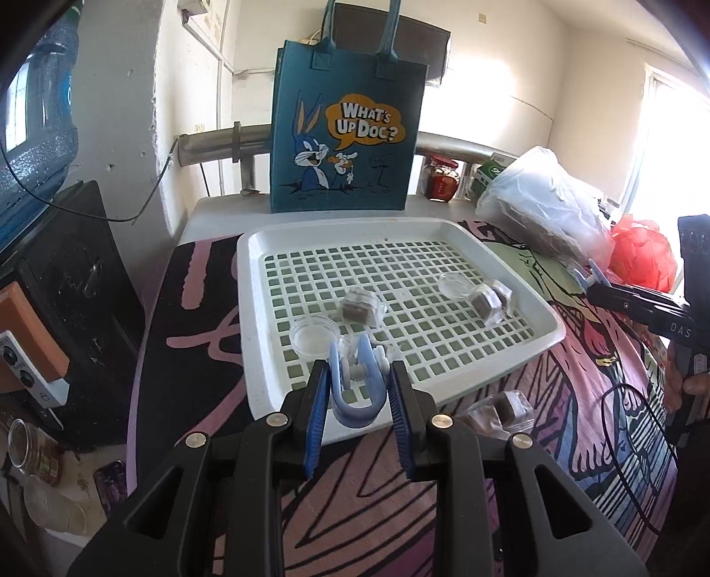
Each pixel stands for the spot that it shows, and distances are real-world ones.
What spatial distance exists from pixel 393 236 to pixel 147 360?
33.3 centimetres

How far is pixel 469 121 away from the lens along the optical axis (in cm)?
151.9

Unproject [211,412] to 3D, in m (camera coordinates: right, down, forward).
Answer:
(-0.108, 0.085, 0.169)

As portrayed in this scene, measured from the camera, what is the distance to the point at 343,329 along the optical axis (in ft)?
0.78

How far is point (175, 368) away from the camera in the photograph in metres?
0.19

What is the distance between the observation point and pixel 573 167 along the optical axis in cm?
162.2

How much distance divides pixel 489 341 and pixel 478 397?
2.44 inches

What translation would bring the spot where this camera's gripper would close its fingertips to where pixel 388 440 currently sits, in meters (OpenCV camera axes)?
(0.023, 0.068, 0.046)

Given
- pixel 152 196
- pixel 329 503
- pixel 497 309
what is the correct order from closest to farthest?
pixel 329 503
pixel 497 309
pixel 152 196

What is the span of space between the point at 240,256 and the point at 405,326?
0.18 meters

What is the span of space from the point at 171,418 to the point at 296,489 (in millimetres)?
107

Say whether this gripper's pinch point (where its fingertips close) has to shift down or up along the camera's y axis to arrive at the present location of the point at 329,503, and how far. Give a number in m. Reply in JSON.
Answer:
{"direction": "down", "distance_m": 0.095}

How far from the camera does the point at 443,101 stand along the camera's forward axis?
4.530ft

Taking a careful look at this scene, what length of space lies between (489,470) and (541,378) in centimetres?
22.9

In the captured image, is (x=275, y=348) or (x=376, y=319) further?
(x=376, y=319)

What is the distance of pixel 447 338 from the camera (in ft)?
0.80

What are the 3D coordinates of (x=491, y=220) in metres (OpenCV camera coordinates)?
(0.277, -0.159, 0.497)

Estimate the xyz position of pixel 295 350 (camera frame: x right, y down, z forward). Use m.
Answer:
(-0.049, 0.042, 0.211)

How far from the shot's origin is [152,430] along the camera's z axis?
0.14 metres

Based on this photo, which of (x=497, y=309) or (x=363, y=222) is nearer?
(x=497, y=309)

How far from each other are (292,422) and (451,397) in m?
0.13

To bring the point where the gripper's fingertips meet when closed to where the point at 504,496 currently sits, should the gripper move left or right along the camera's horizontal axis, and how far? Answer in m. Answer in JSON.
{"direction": "right", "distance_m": 0.042}

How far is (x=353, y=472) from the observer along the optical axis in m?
0.15

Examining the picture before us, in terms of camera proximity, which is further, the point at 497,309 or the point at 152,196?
the point at 152,196

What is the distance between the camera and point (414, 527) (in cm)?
12.7

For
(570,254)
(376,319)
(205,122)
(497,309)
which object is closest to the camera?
(376,319)

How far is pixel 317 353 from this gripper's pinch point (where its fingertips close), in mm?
89
